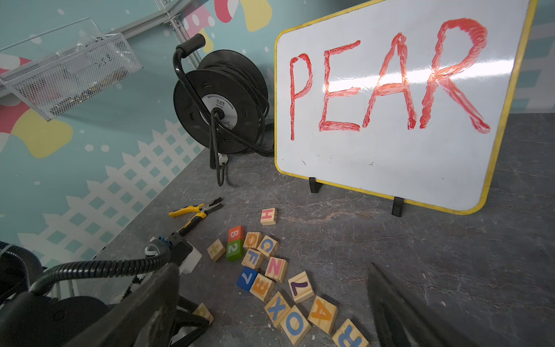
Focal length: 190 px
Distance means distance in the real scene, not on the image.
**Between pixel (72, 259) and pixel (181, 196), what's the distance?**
14 inches

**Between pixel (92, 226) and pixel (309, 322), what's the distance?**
28 inches

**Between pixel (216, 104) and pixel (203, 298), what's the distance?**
16 inches

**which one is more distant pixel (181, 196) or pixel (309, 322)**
Pixel (181, 196)

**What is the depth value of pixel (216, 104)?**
20 inches

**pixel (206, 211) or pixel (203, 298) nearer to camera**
Pixel (203, 298)

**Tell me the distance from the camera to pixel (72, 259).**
23 inches

